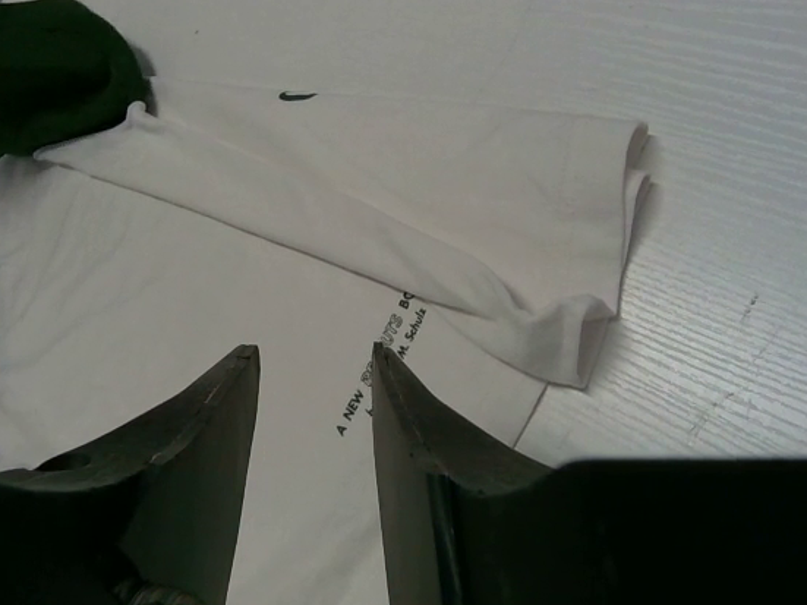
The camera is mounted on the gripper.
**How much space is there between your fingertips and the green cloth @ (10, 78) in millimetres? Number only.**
432

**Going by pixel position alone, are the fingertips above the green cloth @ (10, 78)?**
no

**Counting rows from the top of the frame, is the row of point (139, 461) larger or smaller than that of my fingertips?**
larger

